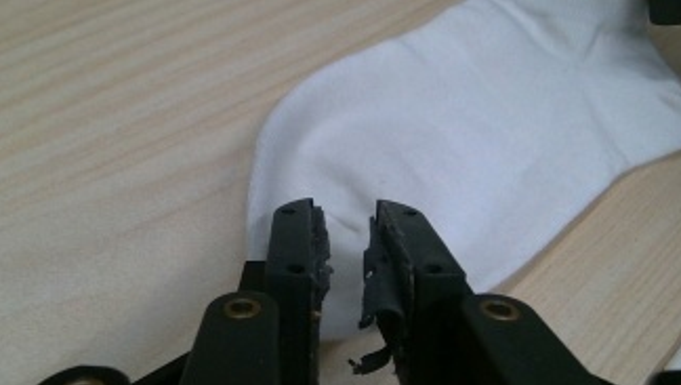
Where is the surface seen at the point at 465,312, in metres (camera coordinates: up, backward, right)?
(-0.017, -0.066, 0.018)

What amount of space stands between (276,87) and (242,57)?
1.5 cm

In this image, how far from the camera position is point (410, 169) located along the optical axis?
133mm

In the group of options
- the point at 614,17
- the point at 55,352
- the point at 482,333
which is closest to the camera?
the point at 482,333

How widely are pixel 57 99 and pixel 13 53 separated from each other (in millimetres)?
21

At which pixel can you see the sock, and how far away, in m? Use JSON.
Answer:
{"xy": [471, 123], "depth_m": 0.153}

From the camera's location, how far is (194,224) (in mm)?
115

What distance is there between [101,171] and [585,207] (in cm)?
14.5

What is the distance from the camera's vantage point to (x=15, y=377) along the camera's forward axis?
3.52 inches

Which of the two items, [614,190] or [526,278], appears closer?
[526,278]

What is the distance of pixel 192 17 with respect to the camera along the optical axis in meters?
0.15

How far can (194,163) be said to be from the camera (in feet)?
0.41

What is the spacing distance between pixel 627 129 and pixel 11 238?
19.8cm

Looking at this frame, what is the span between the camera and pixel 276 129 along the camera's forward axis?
123mm

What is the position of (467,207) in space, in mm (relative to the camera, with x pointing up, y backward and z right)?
(-4, -139, 37)

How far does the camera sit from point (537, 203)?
0.15 m

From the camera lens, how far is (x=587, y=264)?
14.1 cm
